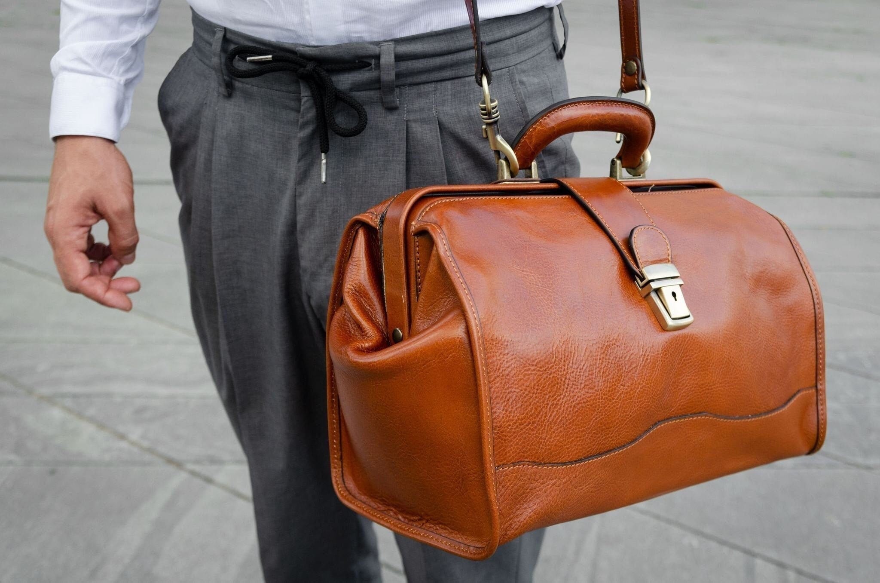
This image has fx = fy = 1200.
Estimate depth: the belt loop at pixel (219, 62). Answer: 101.9 cm.
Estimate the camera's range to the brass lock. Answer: 89.1 cm.
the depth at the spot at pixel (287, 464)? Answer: 115.4 cm.
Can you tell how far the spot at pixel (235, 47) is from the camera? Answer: 99.3 cm.
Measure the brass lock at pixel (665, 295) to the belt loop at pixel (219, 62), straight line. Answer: 42.6 cm.
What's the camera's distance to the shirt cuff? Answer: 107.9 cm.
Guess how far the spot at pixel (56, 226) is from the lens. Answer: 106.3 cm.
